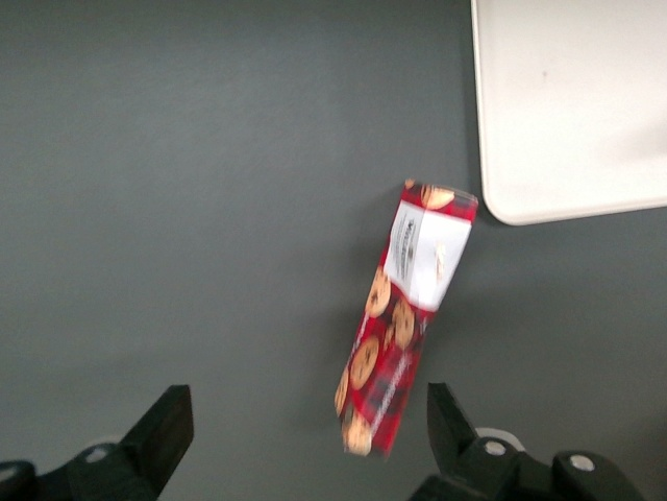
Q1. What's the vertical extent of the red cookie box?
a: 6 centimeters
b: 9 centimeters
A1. b

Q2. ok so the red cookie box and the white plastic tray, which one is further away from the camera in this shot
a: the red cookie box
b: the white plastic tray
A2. b

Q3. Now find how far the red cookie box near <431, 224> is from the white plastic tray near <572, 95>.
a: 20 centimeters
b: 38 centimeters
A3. a

